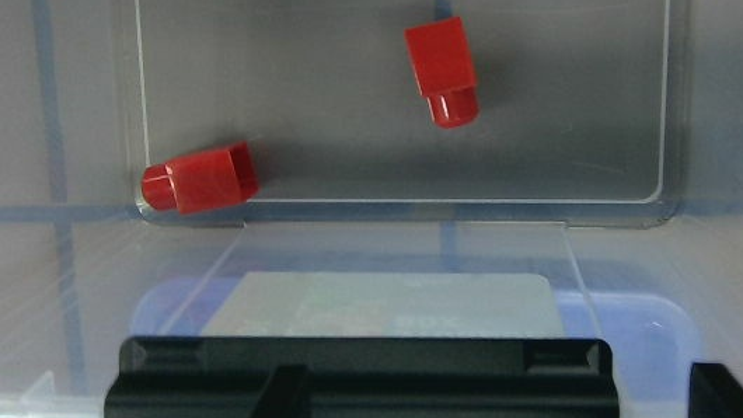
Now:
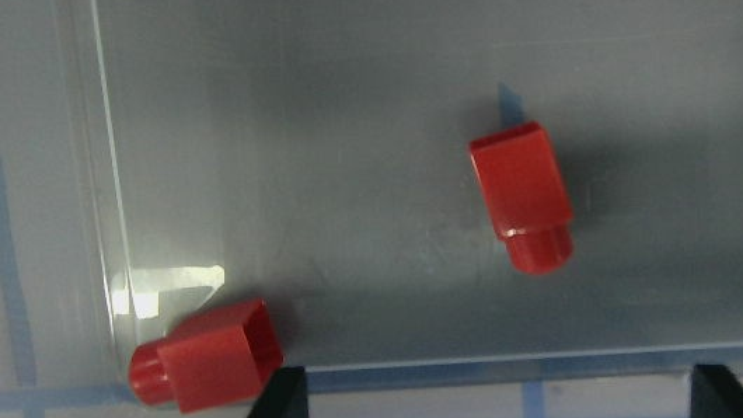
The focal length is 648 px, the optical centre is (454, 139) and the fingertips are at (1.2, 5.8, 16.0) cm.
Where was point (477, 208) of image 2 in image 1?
[411, 82]
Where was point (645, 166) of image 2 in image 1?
[542, 60]
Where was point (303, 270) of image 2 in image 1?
[278, 123]
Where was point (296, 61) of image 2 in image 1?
out of view
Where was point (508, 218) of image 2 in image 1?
[429, 81]
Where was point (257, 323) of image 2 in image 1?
[240, 154]
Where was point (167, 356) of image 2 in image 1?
[172, 170]
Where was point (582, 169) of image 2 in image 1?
[496, 62]
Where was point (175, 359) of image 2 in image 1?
[178, 171]
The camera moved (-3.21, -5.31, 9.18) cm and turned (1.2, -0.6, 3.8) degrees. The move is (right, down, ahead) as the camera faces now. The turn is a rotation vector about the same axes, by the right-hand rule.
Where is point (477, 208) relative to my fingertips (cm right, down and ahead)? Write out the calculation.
Match in image 1: (411, 82)
Lens distortion: small
With the camera's turn undone = (411, 82) rotated by (-1.2, 0.6, -3.8) degrees = (415, 98)
Parallax in y = 98 - 208 = -110 px
Pixels from centre = 98 - 139 = -41 px
Depth = (focal length * move down - pixels from centre * move ahead) / parallax = (648 * (-5.31) - (-41) * 9.18) / (-110) = (-3440.88 - (-376.38)) / (-110) = -3064.5 / (-110) = 27.9 cm
Right of the camera = (x - centre x) * depth / focal length = (477 - 454) * 27.9 / 648 = 1.0 cm
Down from the camera = (y - centre y) * depth / focal length = (208 - 139) * 27.9 / 648 = 3.0 cm
From the fingertips = (right, down, depth) - fingertips = (1.0, 3.0, 27.9) - (1.2, 5.8, 16.0) = (-0.2, -2.8, 11.9) cm
Is that point where the fingertips would close? no
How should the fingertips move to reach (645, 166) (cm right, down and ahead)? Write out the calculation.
Match in image 1: (542, 60)
Lens distortion: small
With the camera's turn undone = (542, 60) rotated by (-1.2, 0.6, -3.8) degrees = (544, 68)
Parallax in x = 544 - 645 = -101 px
Pixels from centre = 544 - 454 = 90 px
Depth = (focal length * move right - pixels from centre * move ahead) / parallax = (648 * (-3.21) - 90 * 9.18) / (-101) = (-2080.08 - 826.2) / (-101) = -2906.28 / (-101) = 28.8 cm
Right of the camera = (x - centre x) * depth / focal length = (645 - 454) * 28.8 / 648 = 8.5 cm
Down from the camera = (y - centre y) * depth / focal length = (166 - 139) * 28.8 / 648 = 1.2 cm
From the fingertips = (right, down, depth) - fingertips = (8.5, 1.2, 28.8) - (1.2, 5.8, 16.0) = (7.3, -4.6, 12.8) cm
Is that point where the fingertips would close? no
